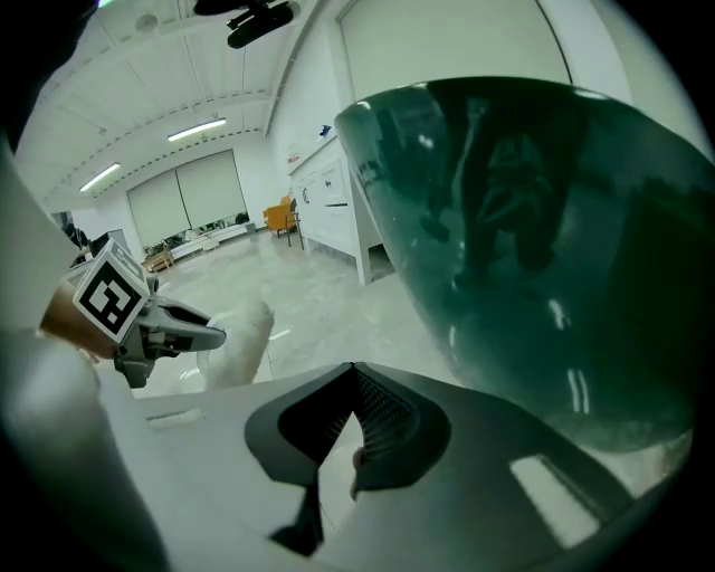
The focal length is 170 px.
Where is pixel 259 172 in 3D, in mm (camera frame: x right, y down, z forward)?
(-2622, -3001, 3745)

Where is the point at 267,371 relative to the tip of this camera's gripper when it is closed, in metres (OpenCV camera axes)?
(-0.291, 0.243, 0.385)

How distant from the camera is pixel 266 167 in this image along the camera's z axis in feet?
12.327

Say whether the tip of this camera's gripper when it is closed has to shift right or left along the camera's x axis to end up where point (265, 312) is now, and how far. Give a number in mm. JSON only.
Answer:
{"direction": "left", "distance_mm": 139}

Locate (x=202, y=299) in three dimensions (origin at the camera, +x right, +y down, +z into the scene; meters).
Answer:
(-1.193, 0.131, 1.045)

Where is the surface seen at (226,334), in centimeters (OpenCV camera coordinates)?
(-18.1, 7.2, 19.6)

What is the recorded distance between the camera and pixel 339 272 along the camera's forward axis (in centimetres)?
109.7

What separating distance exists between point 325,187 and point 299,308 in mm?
662

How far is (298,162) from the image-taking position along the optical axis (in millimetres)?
986

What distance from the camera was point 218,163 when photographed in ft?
10.419

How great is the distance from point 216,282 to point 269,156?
14.046ft

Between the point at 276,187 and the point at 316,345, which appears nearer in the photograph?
the point at 316,345

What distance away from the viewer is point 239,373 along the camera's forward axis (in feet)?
0.594

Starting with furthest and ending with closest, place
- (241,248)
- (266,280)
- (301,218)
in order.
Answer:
(241,248)
(301,218)
(266,280)

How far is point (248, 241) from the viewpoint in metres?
2.931

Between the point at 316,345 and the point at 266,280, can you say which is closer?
the point at 316,345

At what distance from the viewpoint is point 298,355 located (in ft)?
1.784

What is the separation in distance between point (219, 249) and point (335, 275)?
3.420 metres

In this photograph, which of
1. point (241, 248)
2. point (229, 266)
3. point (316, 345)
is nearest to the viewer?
point (316, 345)

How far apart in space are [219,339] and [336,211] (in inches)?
32.17

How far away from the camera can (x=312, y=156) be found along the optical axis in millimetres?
838

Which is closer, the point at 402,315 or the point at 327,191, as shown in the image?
the point at 402,315

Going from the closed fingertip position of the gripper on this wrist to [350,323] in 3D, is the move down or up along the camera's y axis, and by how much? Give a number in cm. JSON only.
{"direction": "down", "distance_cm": 10.7}

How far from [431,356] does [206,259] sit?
3566 millimetres

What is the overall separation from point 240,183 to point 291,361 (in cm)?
515.4

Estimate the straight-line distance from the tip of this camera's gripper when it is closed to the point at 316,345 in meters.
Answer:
0.517

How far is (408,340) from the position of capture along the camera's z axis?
543 millimetres
